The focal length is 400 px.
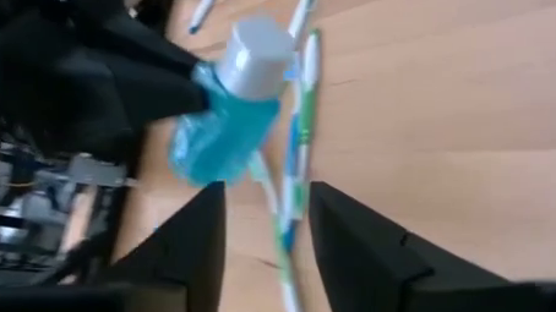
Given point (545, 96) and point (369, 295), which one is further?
point (545, 96)

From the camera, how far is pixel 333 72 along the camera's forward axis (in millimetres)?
366

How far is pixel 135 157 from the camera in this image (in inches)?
22.22

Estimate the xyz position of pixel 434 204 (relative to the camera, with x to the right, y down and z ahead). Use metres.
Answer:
(0.104, 0.032, 0.283)

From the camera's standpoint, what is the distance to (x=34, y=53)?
13.9cm

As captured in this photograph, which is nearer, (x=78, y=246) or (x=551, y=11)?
(x=551, y=11)

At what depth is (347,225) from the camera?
0.272 ft

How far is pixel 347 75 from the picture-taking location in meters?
0.36

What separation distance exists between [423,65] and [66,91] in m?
0.26

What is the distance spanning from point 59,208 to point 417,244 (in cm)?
291.7

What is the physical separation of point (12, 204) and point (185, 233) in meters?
3.56

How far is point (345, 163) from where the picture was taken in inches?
13.23

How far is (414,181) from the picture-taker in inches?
11.63

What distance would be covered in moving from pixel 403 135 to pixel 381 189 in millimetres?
44

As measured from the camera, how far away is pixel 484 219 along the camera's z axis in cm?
26.1

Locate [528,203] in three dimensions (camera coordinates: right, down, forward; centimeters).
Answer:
(14.4, 2.7, 24.9)

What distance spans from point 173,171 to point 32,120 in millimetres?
350

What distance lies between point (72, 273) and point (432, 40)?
0.50m

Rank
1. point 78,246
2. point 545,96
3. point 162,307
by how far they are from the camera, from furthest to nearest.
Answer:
point 78,246 → point 545,96 → point 162,307

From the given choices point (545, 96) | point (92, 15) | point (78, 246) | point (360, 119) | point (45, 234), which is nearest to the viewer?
point (92, 15)

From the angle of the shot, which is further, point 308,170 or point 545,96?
point 308,170

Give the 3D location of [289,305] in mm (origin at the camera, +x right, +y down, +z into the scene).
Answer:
(8, 121, 334)

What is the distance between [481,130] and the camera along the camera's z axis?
0.27m
